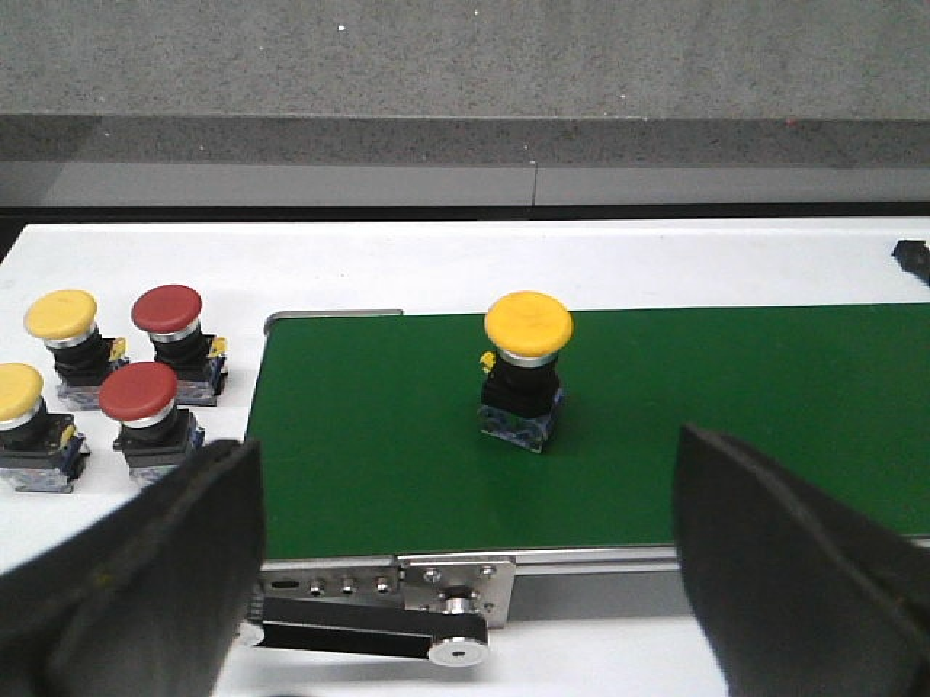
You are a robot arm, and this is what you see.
Question: To grab the red button @ <169, 308> from the side while staying clear of the yellow button @ <528, 323>, approach from its left or right side, camera's view?
Answer: left

Question: To grab the yellow button @ <528, 323> from the side while staying clear of the red button @ <169, 308>, approach from its right or left side, camera's view?
Answer: right

